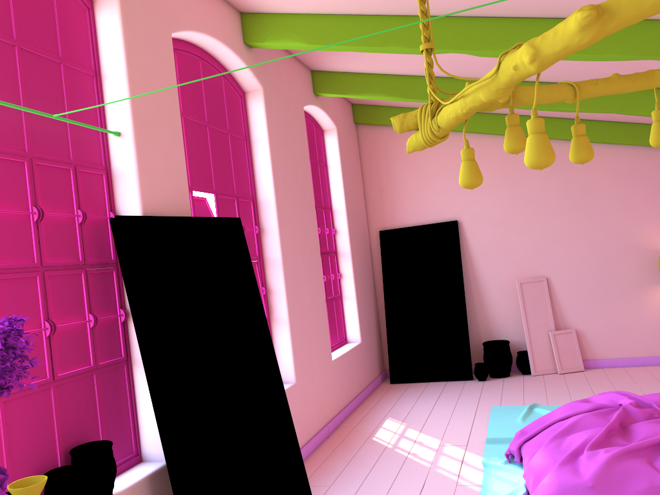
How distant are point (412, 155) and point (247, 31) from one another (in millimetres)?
3833

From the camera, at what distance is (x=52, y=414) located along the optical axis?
294 centimetres

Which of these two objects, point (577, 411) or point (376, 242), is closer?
point (577, 411)

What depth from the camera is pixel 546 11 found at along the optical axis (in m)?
4.23

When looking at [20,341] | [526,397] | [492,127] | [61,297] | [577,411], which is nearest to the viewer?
[20,341]

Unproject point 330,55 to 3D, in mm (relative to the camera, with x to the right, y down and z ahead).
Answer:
(3, -2130, 6137)

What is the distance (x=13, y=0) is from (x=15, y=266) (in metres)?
1.41

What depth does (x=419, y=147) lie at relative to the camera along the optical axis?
271 centimetres

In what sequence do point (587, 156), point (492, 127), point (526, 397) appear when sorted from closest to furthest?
point (587, 156), point (526, 397), point (492, 127)

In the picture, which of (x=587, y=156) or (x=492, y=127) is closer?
(x=587, y=156)

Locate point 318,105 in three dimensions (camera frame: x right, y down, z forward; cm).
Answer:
(-14, -182, 700)

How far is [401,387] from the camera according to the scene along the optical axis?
7808 mm

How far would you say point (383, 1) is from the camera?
4.45 m

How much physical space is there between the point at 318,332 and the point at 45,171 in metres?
3.59

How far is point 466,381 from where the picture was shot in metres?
7.74

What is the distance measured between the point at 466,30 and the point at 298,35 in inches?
56.5

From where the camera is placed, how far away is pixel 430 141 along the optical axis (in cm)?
261

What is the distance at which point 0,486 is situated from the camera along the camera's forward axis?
2009mm

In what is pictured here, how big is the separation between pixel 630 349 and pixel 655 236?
1.52 metres

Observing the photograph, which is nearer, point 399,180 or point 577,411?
point 577,411

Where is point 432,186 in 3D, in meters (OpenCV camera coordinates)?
(1.48, -0.98, 8.30)

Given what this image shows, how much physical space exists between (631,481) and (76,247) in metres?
3.53

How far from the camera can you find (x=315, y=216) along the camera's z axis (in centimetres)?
643
